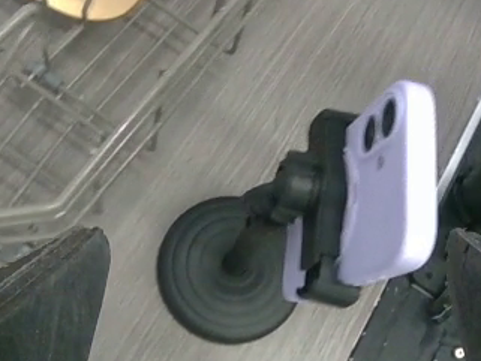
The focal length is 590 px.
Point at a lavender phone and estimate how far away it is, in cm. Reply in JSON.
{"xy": [388, 232], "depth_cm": 22.2}
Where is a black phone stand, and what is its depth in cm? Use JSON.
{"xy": [222, 249], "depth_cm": 44.6}
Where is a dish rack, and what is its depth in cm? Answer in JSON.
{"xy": [3, 107], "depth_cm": 45.8}
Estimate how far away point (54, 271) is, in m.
0.115
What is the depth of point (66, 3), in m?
0.458
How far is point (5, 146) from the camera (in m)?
0.448
